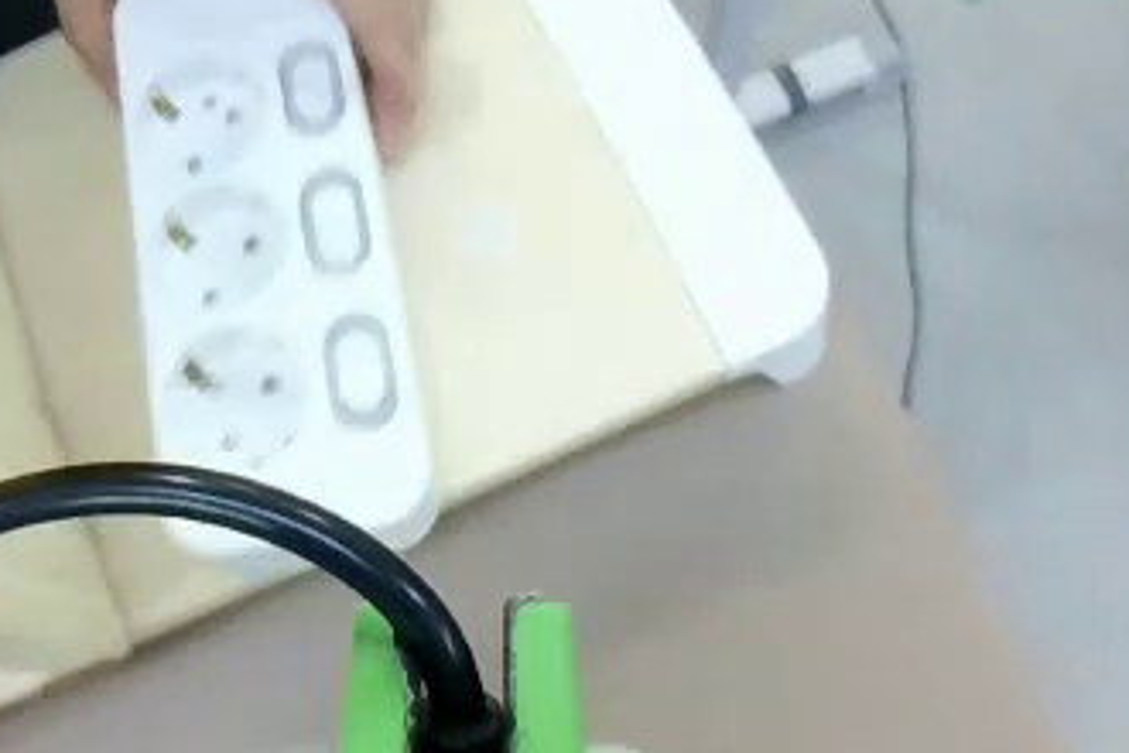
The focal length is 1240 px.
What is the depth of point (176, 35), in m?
0.36
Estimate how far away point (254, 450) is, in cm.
32.4
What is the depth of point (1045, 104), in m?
1.36
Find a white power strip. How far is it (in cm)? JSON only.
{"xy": [275, 313], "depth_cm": 33.5}
